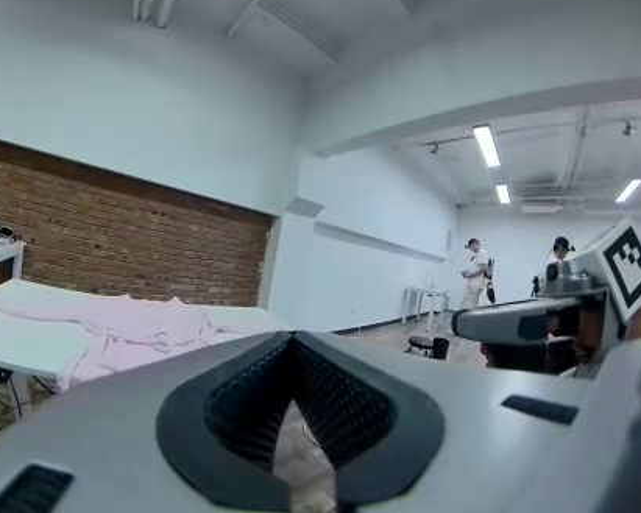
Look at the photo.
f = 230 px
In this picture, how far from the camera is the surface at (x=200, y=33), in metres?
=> Approx. 1.374 metres.
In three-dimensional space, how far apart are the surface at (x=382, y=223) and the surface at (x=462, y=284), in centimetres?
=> Approx. 344.9 centimetres.
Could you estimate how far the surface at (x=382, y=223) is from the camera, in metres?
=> Approx. 3.686 metres.
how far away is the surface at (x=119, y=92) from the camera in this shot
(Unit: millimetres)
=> Approx. 1095 millimetres.
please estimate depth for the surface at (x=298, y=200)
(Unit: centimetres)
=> Approx. 220.4 centimetres.
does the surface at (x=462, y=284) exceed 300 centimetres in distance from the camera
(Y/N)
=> Y.
